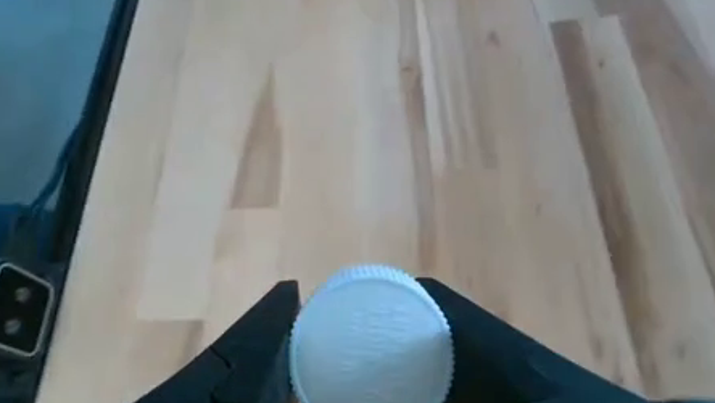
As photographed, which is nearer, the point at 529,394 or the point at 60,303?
the point at 529,394

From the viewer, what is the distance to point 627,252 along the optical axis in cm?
28.6

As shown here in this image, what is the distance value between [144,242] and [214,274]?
2.13 inches

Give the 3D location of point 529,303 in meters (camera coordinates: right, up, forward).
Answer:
(0.088, -0.053, 0.277)

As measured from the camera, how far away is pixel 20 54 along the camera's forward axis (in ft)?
5.224

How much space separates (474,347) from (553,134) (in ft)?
0.901

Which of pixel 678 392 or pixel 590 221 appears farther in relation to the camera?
pixel 590 221

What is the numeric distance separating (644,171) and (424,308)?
0.273 meters

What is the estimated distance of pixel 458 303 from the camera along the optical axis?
94 millimetres

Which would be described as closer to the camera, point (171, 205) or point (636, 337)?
point (636, 337)

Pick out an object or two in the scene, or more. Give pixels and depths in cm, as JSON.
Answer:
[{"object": "ribbed-capped yellow bottle", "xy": [369, 355], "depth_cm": 8.0}]

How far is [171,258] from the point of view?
0.306 meters

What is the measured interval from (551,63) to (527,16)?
0.044 meters

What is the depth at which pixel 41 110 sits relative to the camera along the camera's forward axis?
57.61 inches

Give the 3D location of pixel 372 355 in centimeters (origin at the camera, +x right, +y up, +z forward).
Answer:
(0.2, -2.4, 8.0)

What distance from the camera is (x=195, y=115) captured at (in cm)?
35.7

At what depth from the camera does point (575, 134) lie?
32.3 cm

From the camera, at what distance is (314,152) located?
0.334 meters
